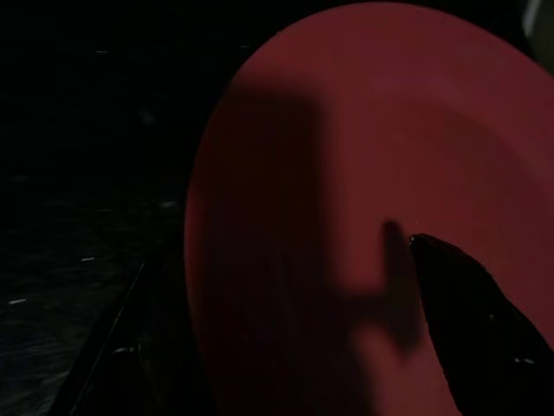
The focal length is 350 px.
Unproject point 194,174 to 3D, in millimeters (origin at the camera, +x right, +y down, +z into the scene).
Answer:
(-21, -8, 86)

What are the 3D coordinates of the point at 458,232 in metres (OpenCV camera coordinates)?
(0.069, 0.010, 0.137)

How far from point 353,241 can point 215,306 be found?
0.056 metres

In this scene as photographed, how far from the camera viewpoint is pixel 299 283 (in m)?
0.111

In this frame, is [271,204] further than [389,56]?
No

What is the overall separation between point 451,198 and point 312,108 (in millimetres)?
68

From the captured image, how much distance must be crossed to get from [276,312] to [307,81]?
0.264 feet

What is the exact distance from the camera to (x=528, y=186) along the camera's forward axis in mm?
163

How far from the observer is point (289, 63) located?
4.86 inches

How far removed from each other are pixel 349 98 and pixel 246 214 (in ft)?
0.220

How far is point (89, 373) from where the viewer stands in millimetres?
63

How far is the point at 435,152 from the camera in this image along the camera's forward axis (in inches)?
5.79

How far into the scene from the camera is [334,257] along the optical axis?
0.116 metres

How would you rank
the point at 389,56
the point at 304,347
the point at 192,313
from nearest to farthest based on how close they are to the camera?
the point at 192,313, the point at 304,347, the point at 389,56

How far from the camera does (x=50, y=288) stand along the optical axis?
9.9 cm

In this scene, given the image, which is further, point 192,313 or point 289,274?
point 289,274

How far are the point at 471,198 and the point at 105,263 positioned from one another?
0.460 ft

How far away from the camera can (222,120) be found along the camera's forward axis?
98 millimetres

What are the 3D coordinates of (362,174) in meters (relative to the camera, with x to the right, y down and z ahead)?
(0.030, -0.012, 0.130)

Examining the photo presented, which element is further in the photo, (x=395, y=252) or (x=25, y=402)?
(x=395, y=252)

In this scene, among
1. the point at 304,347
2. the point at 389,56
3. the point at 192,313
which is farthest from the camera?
the point at 389,56

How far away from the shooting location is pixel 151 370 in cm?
6.9
